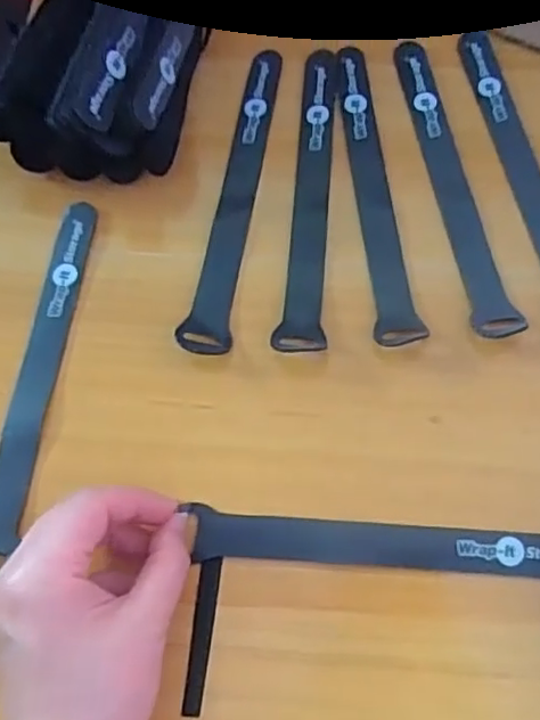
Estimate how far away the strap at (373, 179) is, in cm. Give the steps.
Edges: (341, 51), (409, 343)
True size ≈ 16.8 cm
Apparent size = √((409 − 341)² + (343 − 51)²) = 300 px
Focal length ≈ 670 px
Depth = focal length × true size ÷ apparent size = 670 × 16.8 ÷ 300 = 37.5 cm
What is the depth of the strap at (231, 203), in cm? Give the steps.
Edges: (258, 53), (204, 355)
True size ≈ 17.3 cm
Apparent size = √((258 − 204)² + (355 − 53)²) = 307 px
Depth = focal length × true size ÷ apparent size = 670 × 17.3 ÷ 307 = 37.8 cm
